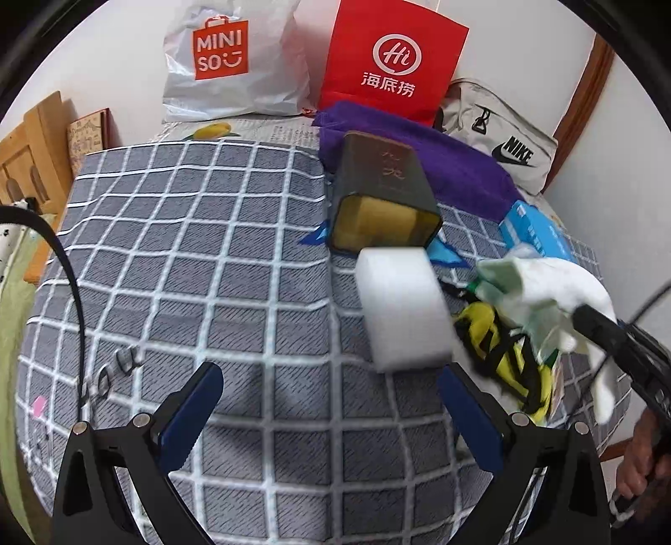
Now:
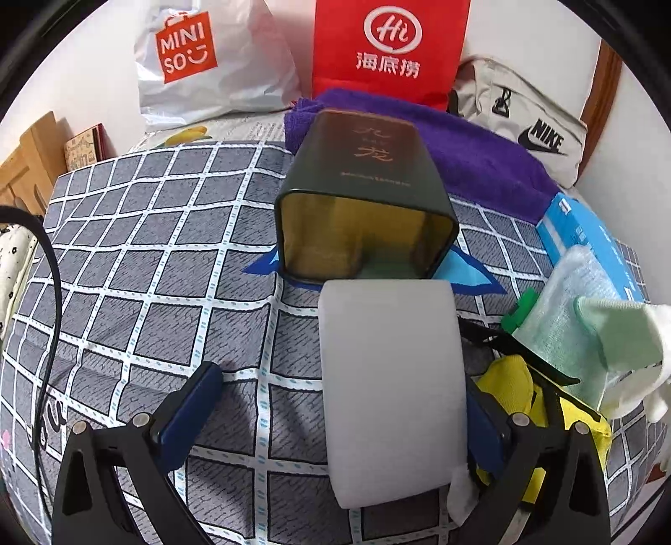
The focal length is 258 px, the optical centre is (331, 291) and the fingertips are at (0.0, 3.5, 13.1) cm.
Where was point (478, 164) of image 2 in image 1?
[456, 175]
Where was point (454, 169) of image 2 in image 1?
[439, 179]
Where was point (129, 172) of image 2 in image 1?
[172, 158]
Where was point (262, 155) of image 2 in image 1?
[295, 158]
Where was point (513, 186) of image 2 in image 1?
[482, 195]
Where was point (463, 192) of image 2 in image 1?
[443, 198]
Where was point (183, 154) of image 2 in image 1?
[226, 149]
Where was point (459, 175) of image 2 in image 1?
[442, 184]
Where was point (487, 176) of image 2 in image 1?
[462, 185]
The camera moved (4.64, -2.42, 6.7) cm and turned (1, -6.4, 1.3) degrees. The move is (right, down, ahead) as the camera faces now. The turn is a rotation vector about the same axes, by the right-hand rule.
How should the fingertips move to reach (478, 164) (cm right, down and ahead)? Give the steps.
Match in image 1: (456, 175)
Lens distortion: too large to triangulate
Depth ≈ 18.3 cm
Right of the camera ≈ 13.2 cm
Down from the camera ≈ -11.3 cm
From the fingertips = (right, down, depth) - fingertips = (13.2, -11.3, 18.3) - (0.0, 3.5, 13.1) = (13.2, -14.8, 5.2) cm
Is that point where the fingertips would close? no
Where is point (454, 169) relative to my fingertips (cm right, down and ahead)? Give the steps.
Match in image 1: (439, 179)
Lens distortion: too large to triangulate
Depth ≈ 18.8 cm
Right of the camera ≈ 10.8 cm
Down from the camera ≈ -10.6 cm
From the fingertips = (right, down, depth) - fingertips = (10.8, -10.6, 18.8) - (0.0, 3.5, 13.1) = (10.8, -14.1, 5.7) cm
Is that point where the fingertips would close? no
